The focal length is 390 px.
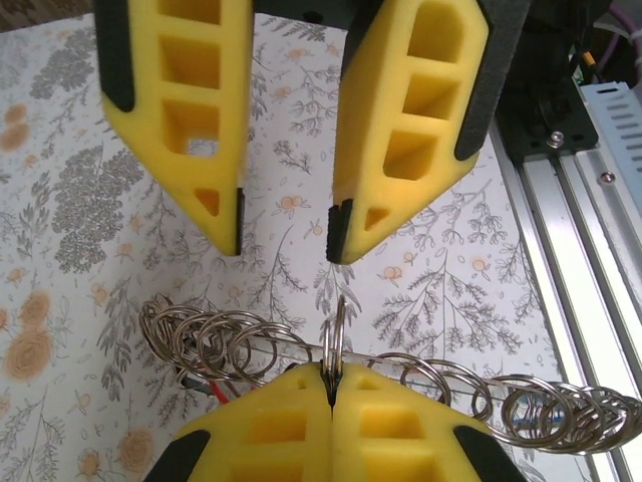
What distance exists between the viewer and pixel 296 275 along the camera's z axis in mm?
331

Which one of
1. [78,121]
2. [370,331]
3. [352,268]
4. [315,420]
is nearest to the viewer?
[315,420]

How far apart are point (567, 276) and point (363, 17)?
27.4 centimetres

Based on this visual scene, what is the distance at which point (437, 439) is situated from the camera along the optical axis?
0.06m

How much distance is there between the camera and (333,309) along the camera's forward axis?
0.31 metres

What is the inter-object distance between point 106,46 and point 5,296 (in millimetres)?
419

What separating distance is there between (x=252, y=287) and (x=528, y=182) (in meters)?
0.25

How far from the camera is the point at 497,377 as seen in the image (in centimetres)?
25.7

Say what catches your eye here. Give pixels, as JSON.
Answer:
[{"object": "keyring", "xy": [471, 387]}]

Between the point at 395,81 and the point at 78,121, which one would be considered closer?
the point at 395,81

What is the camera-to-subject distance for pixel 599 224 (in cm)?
30.4

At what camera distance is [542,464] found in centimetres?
24.6

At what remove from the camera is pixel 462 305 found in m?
0.30

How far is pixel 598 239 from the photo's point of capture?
299 millimetres

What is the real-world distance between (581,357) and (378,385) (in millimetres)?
257

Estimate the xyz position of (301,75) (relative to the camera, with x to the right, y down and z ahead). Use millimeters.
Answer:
(-25, -182, 427)

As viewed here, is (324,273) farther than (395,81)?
Yes

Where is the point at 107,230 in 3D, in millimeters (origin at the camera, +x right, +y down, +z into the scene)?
(-216, -11, 386)
